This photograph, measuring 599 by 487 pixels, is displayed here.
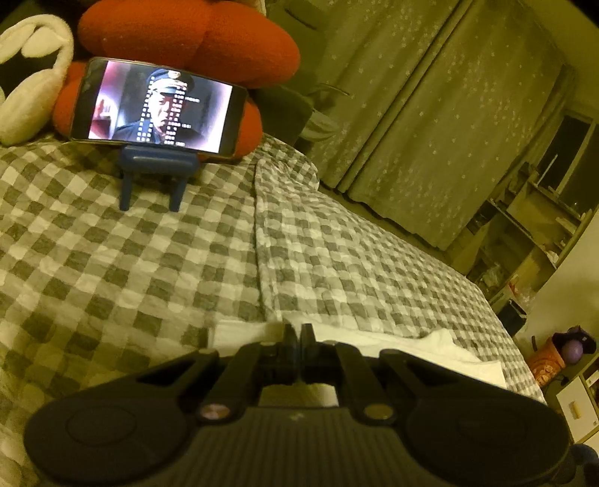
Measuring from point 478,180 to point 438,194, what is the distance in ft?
1.360

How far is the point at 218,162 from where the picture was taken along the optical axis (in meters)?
0.376

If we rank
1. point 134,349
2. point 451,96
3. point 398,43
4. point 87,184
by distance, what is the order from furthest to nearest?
1. point 451,96
2. point 398,43
3. point 87,184
4. point 134,349

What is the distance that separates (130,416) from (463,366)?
1.019 ft

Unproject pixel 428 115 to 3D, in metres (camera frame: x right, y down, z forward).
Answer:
(0.937, -1.052, 1.615)

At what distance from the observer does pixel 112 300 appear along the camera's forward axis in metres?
0.154

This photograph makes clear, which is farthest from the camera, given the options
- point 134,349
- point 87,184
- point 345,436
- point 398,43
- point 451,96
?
point 451,96

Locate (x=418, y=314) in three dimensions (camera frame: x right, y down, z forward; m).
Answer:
(0.152, 0.062, 0.320)

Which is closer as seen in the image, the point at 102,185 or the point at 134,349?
the point at 134,349

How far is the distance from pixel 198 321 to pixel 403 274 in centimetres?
30.9

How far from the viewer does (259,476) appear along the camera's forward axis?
0.041m

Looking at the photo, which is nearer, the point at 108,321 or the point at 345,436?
the point at 345,436

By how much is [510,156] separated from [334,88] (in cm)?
164.4

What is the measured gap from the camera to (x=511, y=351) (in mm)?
417

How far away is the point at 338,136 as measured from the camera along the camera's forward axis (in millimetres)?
1761

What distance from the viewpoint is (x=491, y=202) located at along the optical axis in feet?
6.629

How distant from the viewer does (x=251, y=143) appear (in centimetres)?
39.3

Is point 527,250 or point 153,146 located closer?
point 153,146

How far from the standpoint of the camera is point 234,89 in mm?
233

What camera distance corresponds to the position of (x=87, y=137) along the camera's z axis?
163mm

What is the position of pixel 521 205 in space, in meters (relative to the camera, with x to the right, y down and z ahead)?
(2.157, -0.563, 1.996)

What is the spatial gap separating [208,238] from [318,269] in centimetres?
10.7

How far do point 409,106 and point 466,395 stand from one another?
2.009 metres
